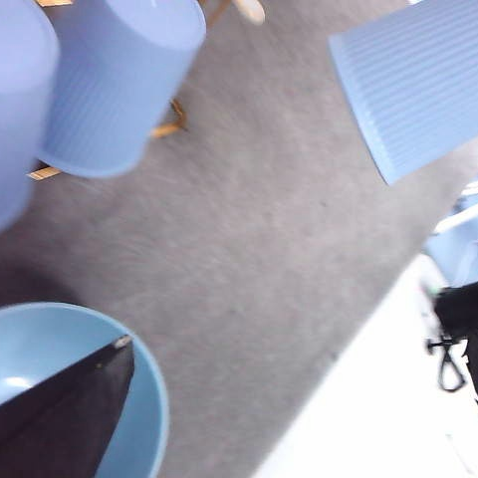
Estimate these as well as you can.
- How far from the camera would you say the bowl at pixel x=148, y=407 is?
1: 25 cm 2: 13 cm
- 1
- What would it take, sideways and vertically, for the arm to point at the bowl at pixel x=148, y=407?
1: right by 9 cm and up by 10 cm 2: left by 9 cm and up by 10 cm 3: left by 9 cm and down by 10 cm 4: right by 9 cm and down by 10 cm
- 3
